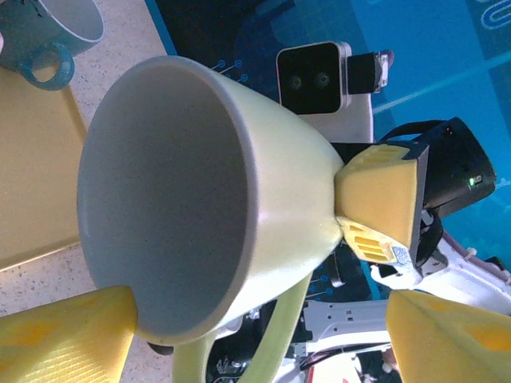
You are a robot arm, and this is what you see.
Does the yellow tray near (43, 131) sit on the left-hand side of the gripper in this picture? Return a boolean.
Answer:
True
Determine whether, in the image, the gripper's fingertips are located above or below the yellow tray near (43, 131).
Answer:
Below
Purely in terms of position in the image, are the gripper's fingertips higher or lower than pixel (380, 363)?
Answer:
Higher
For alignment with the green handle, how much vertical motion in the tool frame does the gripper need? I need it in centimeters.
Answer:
Down 1.6 centimetres
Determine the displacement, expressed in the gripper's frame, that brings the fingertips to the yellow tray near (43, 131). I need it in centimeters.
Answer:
Left 24.4 centimetres, down 2.4 centimetres, forward 26.6 centimetres
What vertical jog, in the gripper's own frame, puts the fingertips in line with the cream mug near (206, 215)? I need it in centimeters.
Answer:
Up 0.3 centimetres
